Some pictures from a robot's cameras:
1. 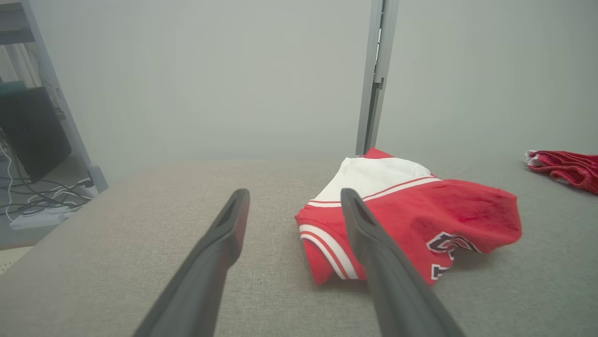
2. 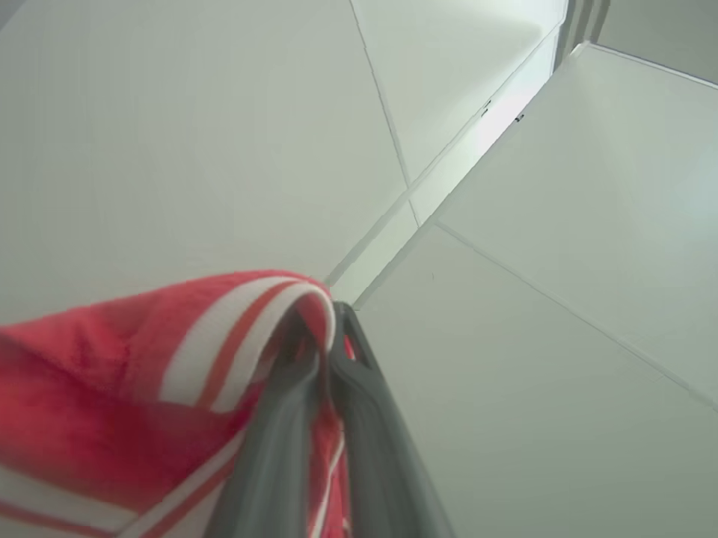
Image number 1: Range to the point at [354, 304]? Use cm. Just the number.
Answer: 20.4
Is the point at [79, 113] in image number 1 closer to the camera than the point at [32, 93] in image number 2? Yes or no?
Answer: No
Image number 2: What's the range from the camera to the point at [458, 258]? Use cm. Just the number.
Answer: 91.6
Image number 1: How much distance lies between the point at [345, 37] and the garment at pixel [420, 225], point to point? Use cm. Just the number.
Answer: 62.9
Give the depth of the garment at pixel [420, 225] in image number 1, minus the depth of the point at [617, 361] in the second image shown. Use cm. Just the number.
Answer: -56.2
